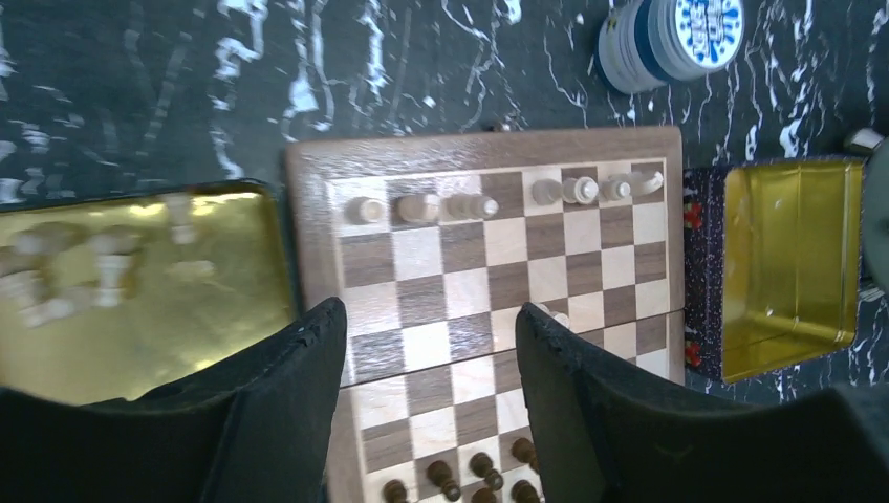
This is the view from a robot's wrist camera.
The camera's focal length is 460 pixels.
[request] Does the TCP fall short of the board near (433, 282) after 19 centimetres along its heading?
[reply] Nope.
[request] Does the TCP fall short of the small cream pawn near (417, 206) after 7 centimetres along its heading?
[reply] Yep.
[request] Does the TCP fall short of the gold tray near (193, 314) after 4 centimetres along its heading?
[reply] Yep.
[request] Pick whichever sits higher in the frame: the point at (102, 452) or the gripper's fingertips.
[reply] The gripper's fingertips.
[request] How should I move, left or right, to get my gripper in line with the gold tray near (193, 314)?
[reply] left
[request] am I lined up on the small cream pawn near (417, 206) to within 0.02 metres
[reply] Nope.
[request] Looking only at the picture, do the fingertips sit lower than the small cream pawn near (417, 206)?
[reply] Yep.
